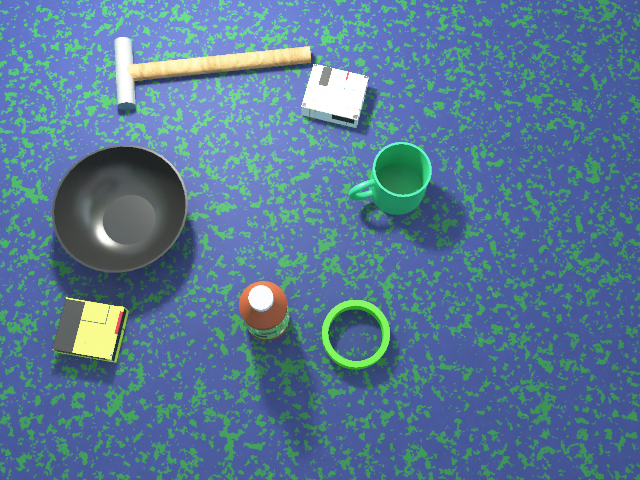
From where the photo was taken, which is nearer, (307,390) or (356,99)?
(307,390)

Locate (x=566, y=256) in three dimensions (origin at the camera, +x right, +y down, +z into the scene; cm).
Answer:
(35.4, 2.4, 110.3)

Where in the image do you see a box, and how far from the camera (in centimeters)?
[90, 329], 103.8 centimeters

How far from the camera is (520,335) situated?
3.510 feet

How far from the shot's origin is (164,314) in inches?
42.31

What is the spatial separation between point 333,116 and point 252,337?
346mm

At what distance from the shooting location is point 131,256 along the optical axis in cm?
108.7

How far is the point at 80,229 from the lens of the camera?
42.90 inches

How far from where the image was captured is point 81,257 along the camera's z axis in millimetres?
1053

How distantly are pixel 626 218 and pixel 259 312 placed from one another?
0.562m

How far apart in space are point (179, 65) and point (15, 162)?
0.282m

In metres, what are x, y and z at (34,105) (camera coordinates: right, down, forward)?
(-0.433, -0.204, 1.165)

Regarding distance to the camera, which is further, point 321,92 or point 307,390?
point 321,92

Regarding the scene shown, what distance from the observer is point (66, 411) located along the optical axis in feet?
3.398

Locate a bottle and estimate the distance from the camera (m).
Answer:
[264,310], 0.945 m

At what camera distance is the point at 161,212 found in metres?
1.112

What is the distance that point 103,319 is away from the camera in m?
1.042

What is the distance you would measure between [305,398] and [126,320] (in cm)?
27.2
